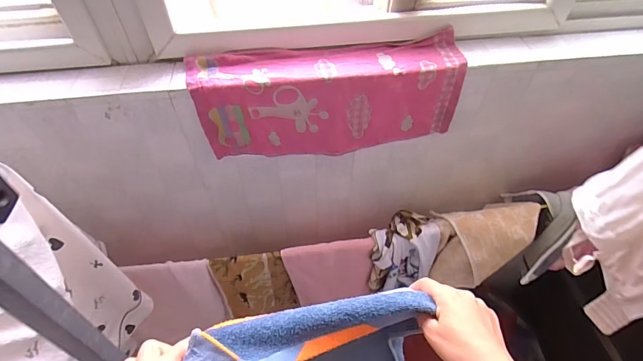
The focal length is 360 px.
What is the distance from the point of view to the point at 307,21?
0.634 m

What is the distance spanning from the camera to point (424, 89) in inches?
23.50

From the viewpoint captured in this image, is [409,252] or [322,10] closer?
[322,10]

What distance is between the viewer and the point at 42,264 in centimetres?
49.3

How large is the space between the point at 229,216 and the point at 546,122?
67.6cm

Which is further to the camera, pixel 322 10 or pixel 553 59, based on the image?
pixel 322 10

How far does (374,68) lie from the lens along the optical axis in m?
0.575

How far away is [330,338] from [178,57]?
48.8cm

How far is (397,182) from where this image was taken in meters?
0.787

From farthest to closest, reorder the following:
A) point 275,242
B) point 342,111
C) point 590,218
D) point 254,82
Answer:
point 275,242 → point 342,111 → point 254,82 → point 590,218

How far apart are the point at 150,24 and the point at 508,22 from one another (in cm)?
57.8

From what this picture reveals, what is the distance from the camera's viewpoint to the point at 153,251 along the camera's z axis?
0.877m

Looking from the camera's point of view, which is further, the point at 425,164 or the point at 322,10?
the point at 425,164

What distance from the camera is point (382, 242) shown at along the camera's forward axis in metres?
0.745

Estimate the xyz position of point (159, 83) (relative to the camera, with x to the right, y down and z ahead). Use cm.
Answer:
(-24.5, -14.8, 55.4)

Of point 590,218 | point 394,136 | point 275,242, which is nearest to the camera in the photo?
point 590,218

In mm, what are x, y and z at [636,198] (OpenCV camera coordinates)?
(297, 17, 344)

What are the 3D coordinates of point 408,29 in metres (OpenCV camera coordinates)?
(0.149, -0.256, 0.620)

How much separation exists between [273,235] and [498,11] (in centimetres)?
64.0

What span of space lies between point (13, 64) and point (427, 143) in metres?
0.671

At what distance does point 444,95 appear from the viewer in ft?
2.010

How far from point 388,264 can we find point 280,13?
1.746ft

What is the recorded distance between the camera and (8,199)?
0.231m
